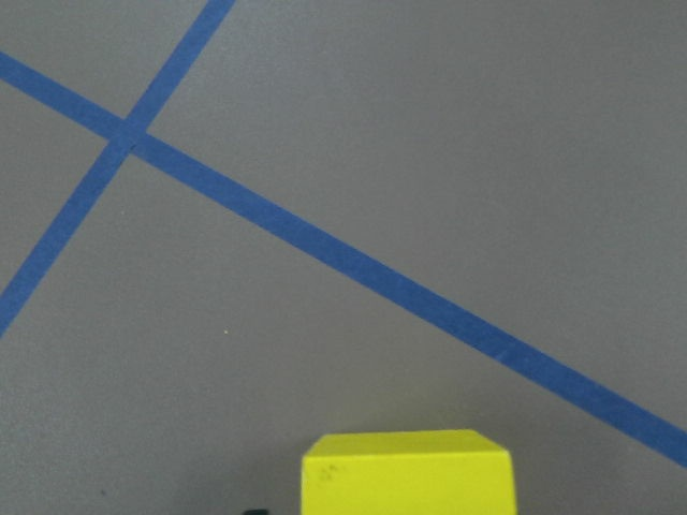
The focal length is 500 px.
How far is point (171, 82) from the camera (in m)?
0.196
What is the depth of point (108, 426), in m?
0.171
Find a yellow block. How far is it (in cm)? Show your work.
Position in the image: (419, 472)
Edges: (302, 472), (511, 472)
Span in pixels = 511 − 302 = 209 px
Real span ≈ 4.8 cm
Depth = focal length × real span / span in pixels = 500 × 4.8 / 209 = 11.5 cm
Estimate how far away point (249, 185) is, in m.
0.185
